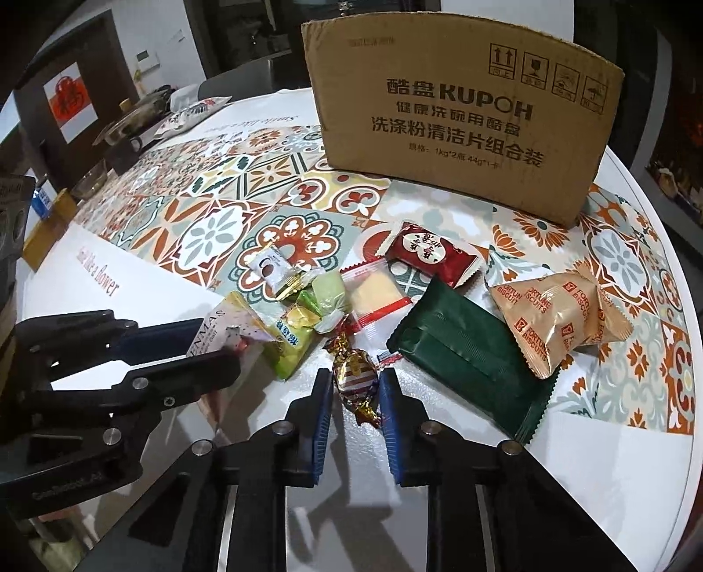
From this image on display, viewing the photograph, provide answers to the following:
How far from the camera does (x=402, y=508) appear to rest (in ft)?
0.33

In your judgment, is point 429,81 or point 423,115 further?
point 423,115

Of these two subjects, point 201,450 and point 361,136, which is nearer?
point 201,450

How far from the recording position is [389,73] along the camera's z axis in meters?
0.14

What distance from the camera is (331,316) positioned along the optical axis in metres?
0.14

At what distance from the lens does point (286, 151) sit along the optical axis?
11.66 inches

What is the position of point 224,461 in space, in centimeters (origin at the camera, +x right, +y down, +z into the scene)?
(-3.9, 4.7, 6.4)

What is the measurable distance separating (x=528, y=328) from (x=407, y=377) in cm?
6.6

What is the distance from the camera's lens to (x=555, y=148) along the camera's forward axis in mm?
127

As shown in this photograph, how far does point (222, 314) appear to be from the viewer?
0.402ft

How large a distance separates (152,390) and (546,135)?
0.845ft

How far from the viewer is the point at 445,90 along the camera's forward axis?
13.5 centimetres

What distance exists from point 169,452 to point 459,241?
242 mm

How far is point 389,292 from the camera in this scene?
15.1 centimetres

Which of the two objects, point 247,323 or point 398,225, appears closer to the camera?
point 247,323

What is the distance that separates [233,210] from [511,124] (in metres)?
0.25

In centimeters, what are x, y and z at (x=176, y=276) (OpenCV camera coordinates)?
(-15.6, -2.4, 19.9)

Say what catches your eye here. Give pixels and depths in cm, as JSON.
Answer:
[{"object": "foil-wrapped candy", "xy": [355, 379], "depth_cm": 11.9}, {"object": "dark green packet", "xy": [466, 352], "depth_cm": 12.1}]
